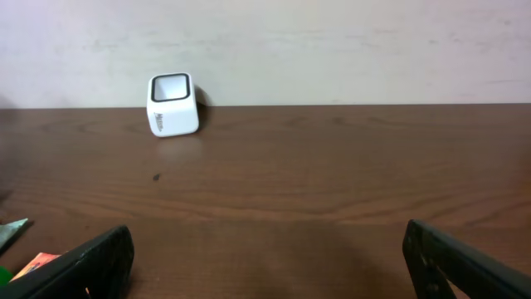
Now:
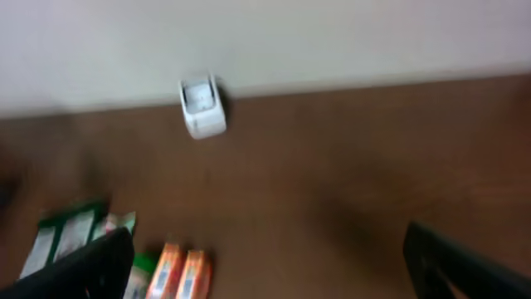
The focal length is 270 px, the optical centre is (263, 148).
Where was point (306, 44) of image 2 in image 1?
[304, 43]
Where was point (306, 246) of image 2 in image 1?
[290, 275]
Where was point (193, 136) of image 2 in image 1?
[155, 132]
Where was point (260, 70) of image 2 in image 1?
[248, 71]
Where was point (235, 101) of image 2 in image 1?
[214, 108]
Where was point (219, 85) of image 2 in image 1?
[199, 89]
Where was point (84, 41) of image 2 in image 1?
[50, 16]
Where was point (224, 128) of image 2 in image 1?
[195, 127]
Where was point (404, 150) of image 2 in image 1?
[428, 163]
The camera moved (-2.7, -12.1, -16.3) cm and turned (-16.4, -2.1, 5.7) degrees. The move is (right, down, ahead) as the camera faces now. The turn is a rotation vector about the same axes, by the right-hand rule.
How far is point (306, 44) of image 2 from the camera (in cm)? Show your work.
Same point in image 1: (304, 43)
Lens distortion: small
With the camera's turn undone = (304, 43) rotated by (16.4, 2.1, -5.7) degrees = (306, -66)
Disparity in y = -66 − 44 = -110 px
Pixels from centre = -66 − 148 = -214 px
Depth = (focal length × move down − pixels from centre × move ahead) / disparity = (270 × (-12.1) − (-214) × (-16.3)) / (-110) = (-3267 − 3488.2) / (-110) = -6755.2 / (-110) = 61.4 cm
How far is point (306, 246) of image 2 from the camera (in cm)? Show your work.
Same point in image 1: (290, 275)
Lens distortion: small
With the camera's turn undone = (290, 275) rotated by (16.4, 2.1, -5.7) degrees = (305, 187)
Disparity in y = 187 − 246 = -59 px
Pixels from centre = 187 − 148 = 39 px
Depth = (focal length × move down − pixels from centre × move ahead) / disparity = (270 × (-12.1) − 39 × (-16.3)) / (-59) = (-3267 − (-635.7)) / (-59) = -2631.3 / (-59) = 44.6 cm
